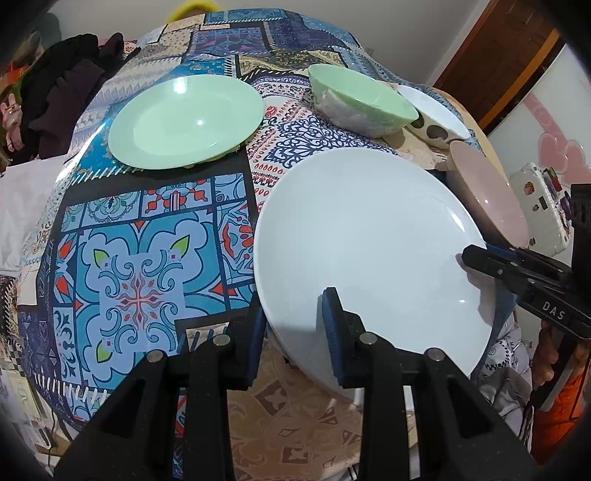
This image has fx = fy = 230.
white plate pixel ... (369, 244)
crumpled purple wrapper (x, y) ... No crumpled purple wrapper in view.
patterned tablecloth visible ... True.
